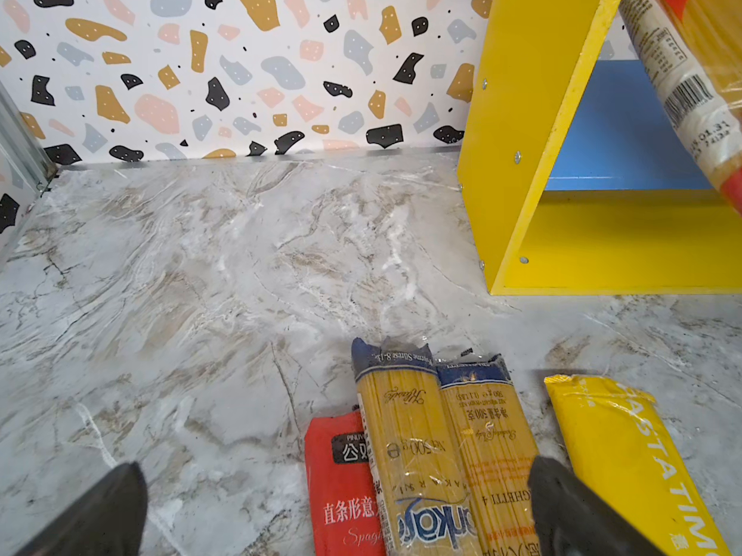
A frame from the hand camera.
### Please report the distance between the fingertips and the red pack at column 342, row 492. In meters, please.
0.215 m

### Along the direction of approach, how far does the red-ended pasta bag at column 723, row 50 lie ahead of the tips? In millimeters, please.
214 mm

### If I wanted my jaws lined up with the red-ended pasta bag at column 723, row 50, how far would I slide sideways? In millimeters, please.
242 mm to the right

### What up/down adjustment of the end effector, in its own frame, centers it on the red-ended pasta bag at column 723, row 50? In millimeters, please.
86 mm up

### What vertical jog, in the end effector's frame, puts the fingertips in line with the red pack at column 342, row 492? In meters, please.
0.176 m down

